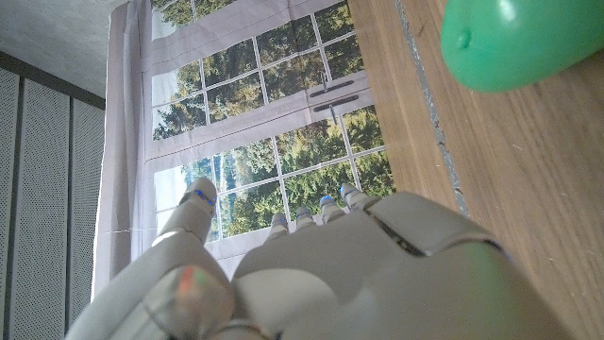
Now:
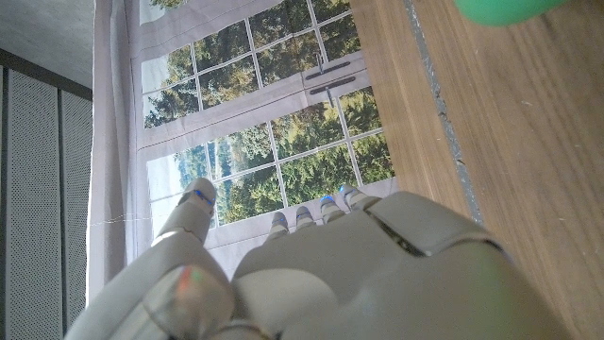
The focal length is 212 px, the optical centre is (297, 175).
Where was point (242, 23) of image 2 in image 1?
[249, 41]
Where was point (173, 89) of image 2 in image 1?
[181, 103]
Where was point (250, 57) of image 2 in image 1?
[257, 74]
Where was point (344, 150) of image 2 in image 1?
[347, 167]
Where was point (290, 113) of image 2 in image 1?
[294, 129]
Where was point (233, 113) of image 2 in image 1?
[239, 128]
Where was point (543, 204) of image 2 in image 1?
[534, 242]
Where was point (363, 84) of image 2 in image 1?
[366, 103]
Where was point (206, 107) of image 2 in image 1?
[213, 121]
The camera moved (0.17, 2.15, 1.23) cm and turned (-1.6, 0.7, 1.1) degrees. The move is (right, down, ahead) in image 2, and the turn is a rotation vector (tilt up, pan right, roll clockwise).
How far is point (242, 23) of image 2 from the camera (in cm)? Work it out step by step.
In image 1: (249, 41)
Lens distortion: small, but non-square pixels can throw off triangulation
Depth by eye ≈ 66.0 cm
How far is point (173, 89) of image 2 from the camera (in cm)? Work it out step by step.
In image 1: (181, 103)
Lens distortion: small, but non-square pixels can throw off triangulation
Depth by eye ≈ 67.3 cm
